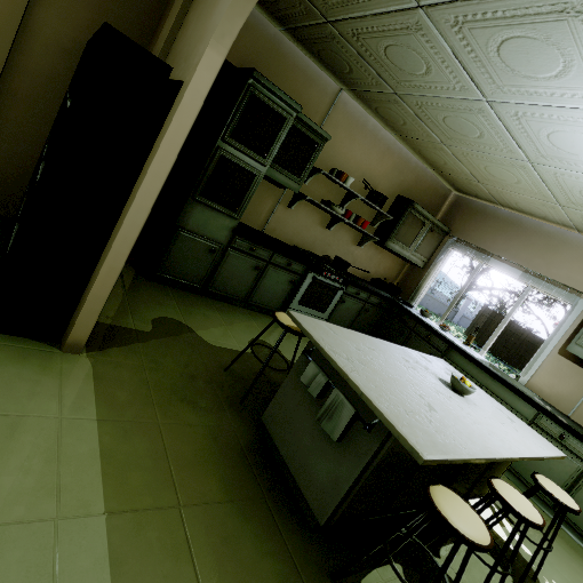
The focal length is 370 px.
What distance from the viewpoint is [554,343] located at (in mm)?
4568

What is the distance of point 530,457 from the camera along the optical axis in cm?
236

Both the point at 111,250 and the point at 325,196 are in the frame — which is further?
the point at 325,196

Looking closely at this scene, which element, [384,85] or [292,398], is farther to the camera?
[384,85]

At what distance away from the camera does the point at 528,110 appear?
2.61 m

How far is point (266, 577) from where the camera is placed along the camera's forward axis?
1.64 meters

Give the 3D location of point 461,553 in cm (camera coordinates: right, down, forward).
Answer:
(109, 169, 254)

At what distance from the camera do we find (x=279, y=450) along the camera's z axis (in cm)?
223

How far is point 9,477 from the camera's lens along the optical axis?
1.41 m

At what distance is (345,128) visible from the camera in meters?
4.45

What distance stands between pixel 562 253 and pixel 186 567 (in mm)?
5268

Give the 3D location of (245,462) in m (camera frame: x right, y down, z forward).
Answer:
(-0.27, 0.97, 2.17)

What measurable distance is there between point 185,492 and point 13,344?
1221mm

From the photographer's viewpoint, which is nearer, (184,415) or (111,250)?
(111,250)

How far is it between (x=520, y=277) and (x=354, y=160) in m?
2.72

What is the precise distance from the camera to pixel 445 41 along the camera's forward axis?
2349 millimetres

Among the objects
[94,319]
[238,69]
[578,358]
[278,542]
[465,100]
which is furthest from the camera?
[578,358]

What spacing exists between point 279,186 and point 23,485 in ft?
12.2

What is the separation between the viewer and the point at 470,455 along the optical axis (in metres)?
1.83

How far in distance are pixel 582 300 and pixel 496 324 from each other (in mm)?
22883

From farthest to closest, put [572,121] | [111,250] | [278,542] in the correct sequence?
[572,121], [111,250], [278,542]

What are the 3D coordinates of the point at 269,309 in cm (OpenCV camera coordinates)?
(-29, 20, 459)

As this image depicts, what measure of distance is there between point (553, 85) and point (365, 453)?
7.94 ft
